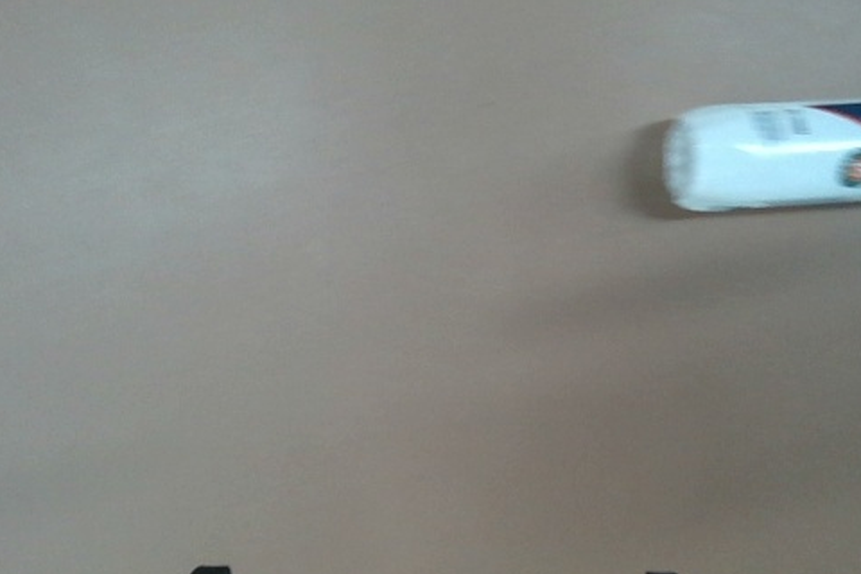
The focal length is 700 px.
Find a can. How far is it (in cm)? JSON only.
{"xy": [827, 153], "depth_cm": 47.7}
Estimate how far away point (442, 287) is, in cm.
55.8
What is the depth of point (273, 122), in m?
0.517
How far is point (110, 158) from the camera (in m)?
0.516
